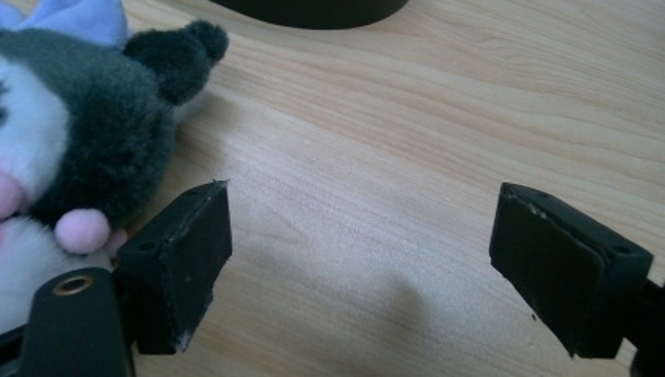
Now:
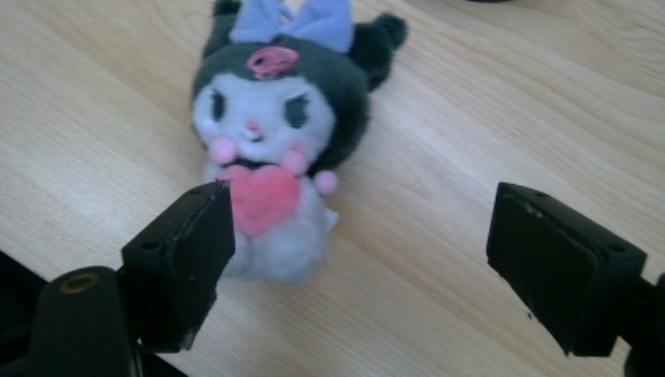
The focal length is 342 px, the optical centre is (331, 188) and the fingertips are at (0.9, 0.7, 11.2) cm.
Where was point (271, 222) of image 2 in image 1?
out of view
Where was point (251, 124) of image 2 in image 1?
out of view
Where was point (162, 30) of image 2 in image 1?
out of view
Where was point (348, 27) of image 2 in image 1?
[115, 15]
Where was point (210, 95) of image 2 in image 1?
out of view
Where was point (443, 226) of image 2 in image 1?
[338, 283]
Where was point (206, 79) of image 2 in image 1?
out of view
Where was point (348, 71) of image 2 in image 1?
[103, 55]
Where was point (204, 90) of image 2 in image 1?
out of view
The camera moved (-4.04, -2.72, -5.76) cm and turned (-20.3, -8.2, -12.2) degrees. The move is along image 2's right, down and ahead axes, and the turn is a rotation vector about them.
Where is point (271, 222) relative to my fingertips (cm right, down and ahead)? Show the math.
Match in image 1: out of view, so can't triangulate
Estimated depth ~ 11.7 cm
Right of the camera = (x - centre x) * depth / focal length = (271 - 331) * 11.7 / 342 = -2.1 cm
Down from the camera = (y - centre y) * depth / focal length = (222 - 188) * 11.7 / 342 = 1.2 cm
From the fingertips = (right, down, depth) - fingertips = (-2.1, 1.2, 11.7) - (0.9, 0.7, 11.2) = (-3.0, 0.5, 0.5) cm
Between the fingers? maybe
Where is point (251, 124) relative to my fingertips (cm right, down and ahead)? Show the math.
Match in image 1: out of view, so can't triangulate
Estimated depth ~ 12.3 cm
Right of the camera = (x - centre x) * depth / focal length = (251 - 331) * 12.3 / 342 = -2.9 cm
Down from the camera = (y - centre y) * depth / focal length = (124 - 188) * 12.3 / 342 = -2.3 cm
From the fingertips = (right, down, depth) - fingertips = (-2.9, -2.3, 12.3) - (0.9, 0.7, 11.2) = (-3.8, -3.0, 1.1) cm
Between the fingers? no
